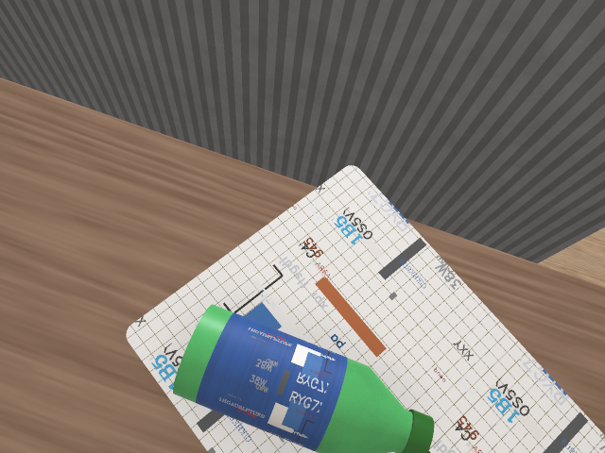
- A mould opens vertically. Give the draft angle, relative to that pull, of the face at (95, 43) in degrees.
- 0°
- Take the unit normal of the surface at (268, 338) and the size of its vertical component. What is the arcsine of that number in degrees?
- 46°
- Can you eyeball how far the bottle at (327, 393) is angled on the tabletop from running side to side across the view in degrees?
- 21°
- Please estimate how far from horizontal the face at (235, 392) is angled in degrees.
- 32°
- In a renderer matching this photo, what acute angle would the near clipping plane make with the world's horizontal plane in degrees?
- 20°
